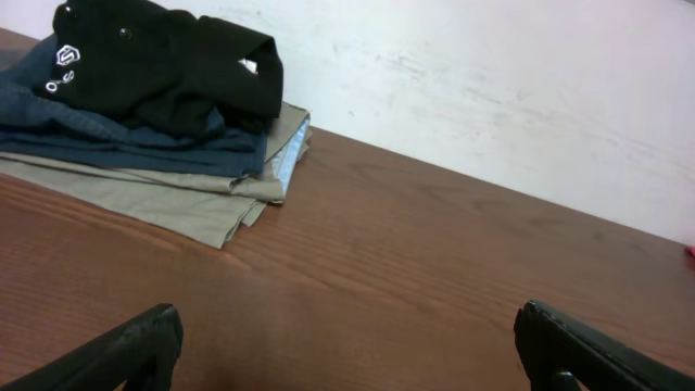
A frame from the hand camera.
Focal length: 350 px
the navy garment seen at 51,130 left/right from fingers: 10.6 inches to the left
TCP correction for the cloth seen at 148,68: 7.9 inches to the left, 1.3 inches up
